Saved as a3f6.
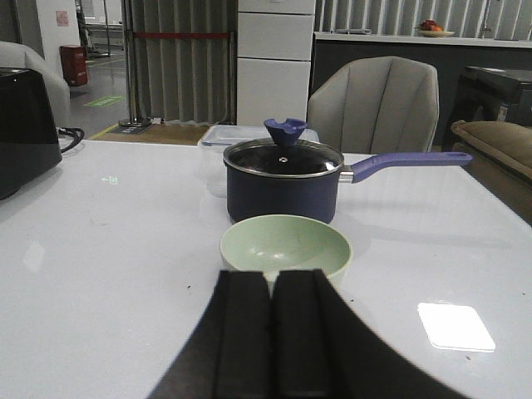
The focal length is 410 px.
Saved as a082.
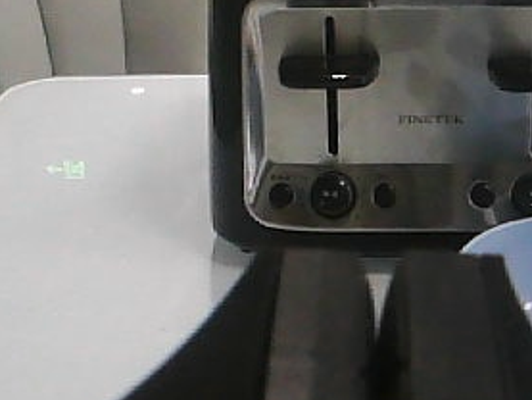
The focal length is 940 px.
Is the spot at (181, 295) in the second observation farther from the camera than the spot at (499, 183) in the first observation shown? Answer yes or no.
no
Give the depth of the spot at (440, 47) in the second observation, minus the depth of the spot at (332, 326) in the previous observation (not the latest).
41.8 cm
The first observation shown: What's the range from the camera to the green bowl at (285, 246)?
48.9 cm
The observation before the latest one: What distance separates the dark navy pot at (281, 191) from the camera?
51.8 cm
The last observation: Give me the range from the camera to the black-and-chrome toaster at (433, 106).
51.7 cm
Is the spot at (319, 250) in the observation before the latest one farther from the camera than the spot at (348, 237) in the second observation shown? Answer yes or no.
no
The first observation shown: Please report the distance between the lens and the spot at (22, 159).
64.2 cm
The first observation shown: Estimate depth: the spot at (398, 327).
39.5 cm
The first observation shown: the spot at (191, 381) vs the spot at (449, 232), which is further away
the spot at (449, 232)
